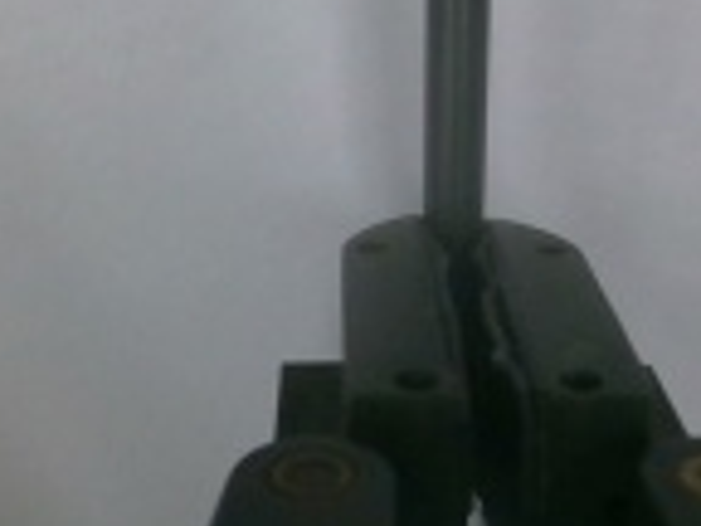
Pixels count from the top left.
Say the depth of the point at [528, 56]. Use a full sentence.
The z-distance from the camera to the point at [528, 56] is 126 mm.

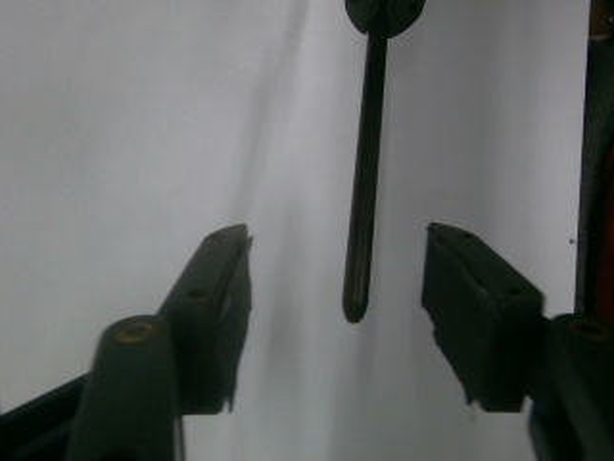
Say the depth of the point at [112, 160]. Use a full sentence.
The z-distance from the camera to the point at [112, 160] is 157 mm.

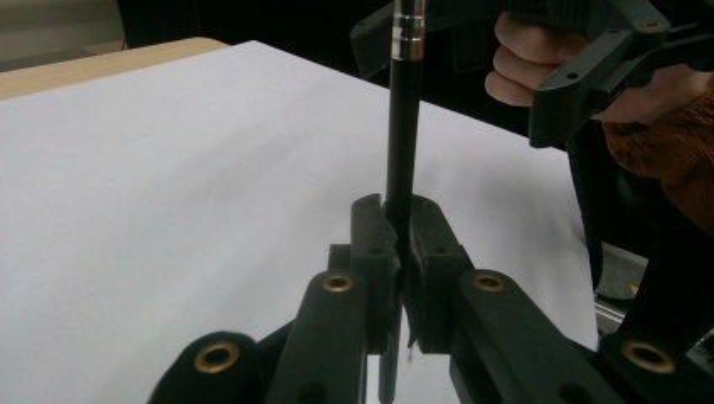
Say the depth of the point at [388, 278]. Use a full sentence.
The z-distance from the camera to the point at [388, 278] is 68 mm.

